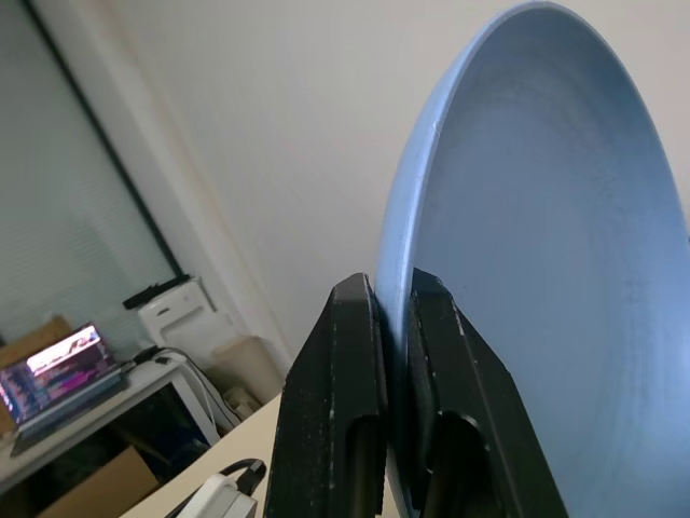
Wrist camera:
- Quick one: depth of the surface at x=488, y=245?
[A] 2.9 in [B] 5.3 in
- B
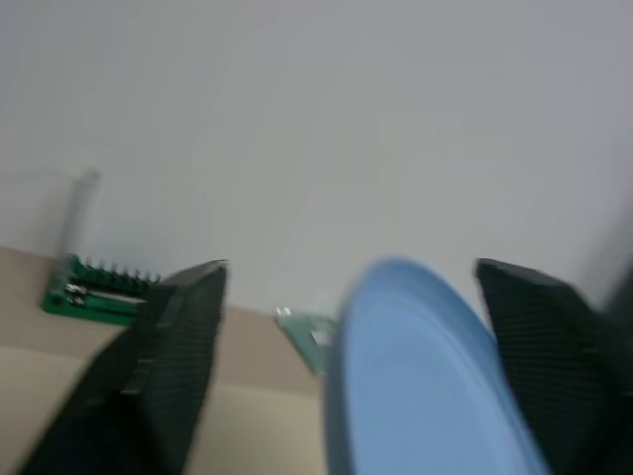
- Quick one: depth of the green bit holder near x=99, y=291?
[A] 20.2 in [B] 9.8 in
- A
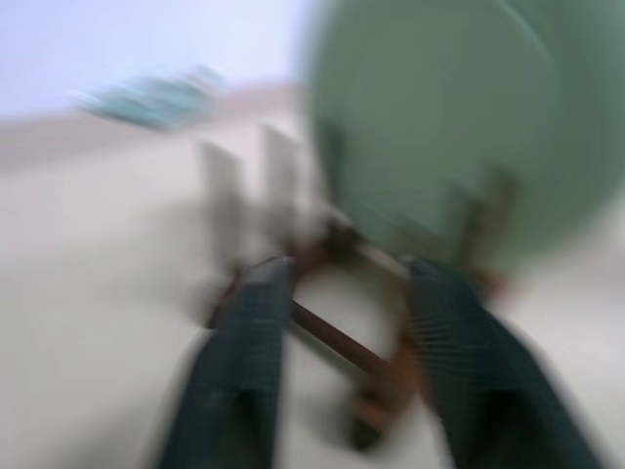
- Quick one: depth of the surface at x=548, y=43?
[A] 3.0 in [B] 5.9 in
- B
